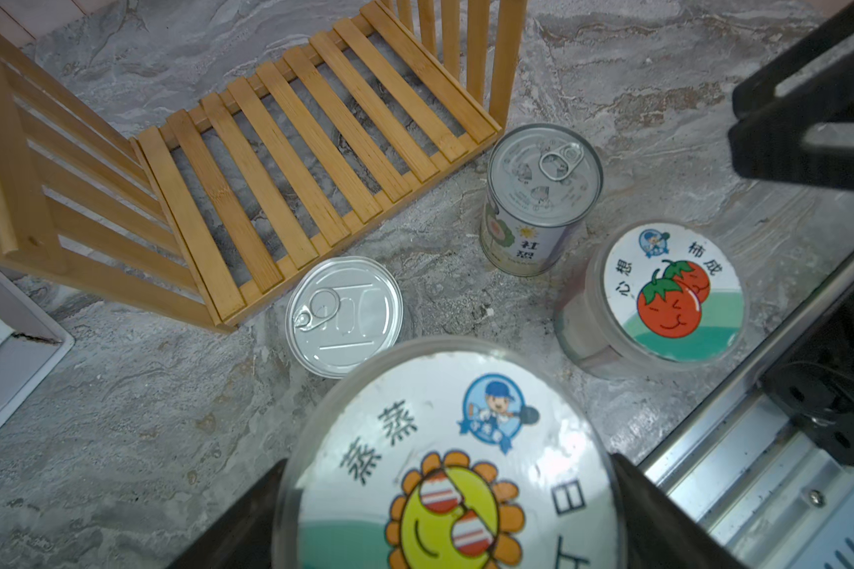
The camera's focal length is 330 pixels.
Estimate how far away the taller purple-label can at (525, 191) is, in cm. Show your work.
True size ≈ 6.6 cm
Opposite edges: (488, 166), (575, 226)
Size in pixels = √((575 - 488)² + (226 - 166)²) = 106 px
Distance = focal length × true size / size in pixels = 330 × 6.6 / 106 = 20.5 cm
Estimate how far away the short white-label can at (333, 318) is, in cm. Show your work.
True size ≈ 7.4 cm
Opposite edges: (290, 347), (394, 279)
Size in pixels = √((394 - 290)² + (347 - 279)²) = 124 px
Distance = focal length × true size / size in pixels = 330 × 7.4 / 124 = 19.7 cm
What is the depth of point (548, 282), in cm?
27.5
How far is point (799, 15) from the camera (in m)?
0.364
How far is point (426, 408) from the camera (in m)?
0.079
